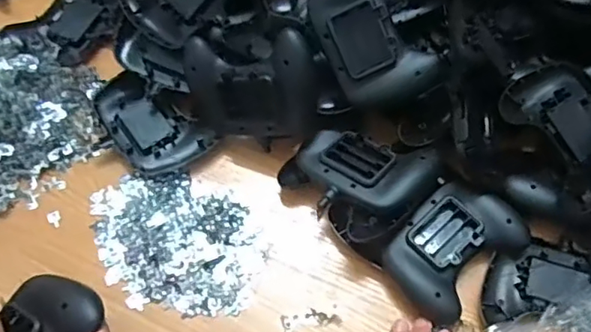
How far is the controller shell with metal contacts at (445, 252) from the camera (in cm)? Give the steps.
Opposite edges: (506, 202), (412, 306)
True size ≈ 12.3 cm
Size in the image = √((506 - 412)² + (306 - 202)²) = 140 px
Focal length ≈ 580 px
Distance = focal length · true size / size in the image = 580 · 12.3 / 140 = 51.0 cm
